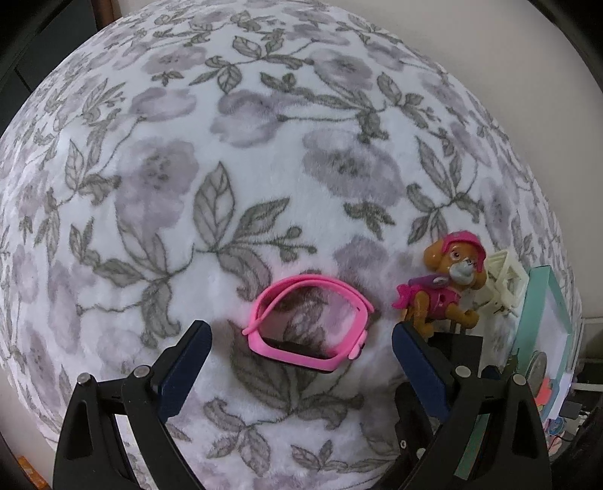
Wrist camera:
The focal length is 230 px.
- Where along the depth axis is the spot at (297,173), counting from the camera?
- 5.4 inches.
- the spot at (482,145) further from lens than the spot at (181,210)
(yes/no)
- Yes.
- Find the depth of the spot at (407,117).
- 6.5 inches.
